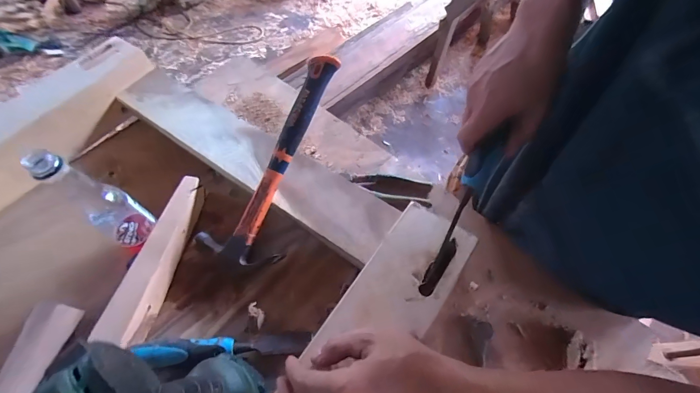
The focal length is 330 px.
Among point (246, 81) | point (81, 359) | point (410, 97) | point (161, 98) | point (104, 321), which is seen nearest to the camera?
point (81, 359)

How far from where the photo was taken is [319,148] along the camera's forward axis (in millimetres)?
568

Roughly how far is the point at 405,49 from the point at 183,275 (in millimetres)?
1616

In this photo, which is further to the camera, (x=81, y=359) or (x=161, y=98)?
(x=161, y=98)

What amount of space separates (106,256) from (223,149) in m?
0.231

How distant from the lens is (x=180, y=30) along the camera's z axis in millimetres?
2302

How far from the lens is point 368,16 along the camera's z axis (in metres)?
2.231

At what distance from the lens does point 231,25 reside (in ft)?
7.579

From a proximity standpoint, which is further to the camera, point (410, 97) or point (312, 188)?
point (410, 97)

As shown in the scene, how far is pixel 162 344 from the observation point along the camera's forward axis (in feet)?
1.284

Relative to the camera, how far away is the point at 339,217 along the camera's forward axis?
0.442m

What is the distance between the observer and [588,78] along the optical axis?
0.258 m

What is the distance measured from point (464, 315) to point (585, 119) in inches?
10.33

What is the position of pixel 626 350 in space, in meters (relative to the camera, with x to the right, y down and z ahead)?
(0.324, 0.181, 0.383)

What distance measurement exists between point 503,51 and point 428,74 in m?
1.674

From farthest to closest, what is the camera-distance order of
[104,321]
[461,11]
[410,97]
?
1. [410,97]
2. [461,11]
3. [104,321]

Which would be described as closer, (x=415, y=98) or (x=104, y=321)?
(x=104, y=321)

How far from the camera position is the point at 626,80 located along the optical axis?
0.230 meters

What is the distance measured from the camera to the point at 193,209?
498mm

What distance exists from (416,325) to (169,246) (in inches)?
13.84

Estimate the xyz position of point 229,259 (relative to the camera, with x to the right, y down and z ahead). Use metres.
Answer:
(-0.171, 0.089, 0.462)

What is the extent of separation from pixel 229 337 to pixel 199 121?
1.143 feet

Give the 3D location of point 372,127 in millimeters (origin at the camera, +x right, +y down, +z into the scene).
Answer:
(114, -355, 1687)
